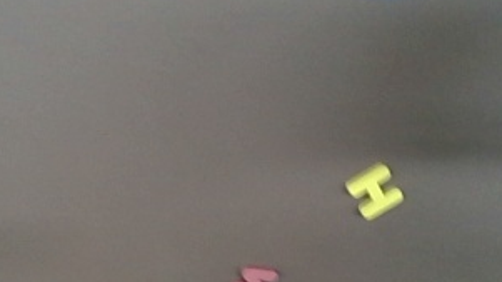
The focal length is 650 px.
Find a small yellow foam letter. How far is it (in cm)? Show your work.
Position in the image: (367, 182)
Endpoints: (364, 172), (385, 210)
Size in pixels = √((385 - 364)² + (210 - 172)²) = 43 px
Actual size ≈ 3.3 cm
Depth = focal length · actual size / size in pixels = 650 · 3.3 / 43 = 49.9 cm
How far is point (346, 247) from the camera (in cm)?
48.9
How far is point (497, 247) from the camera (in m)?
0.493
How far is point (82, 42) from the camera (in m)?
0.436
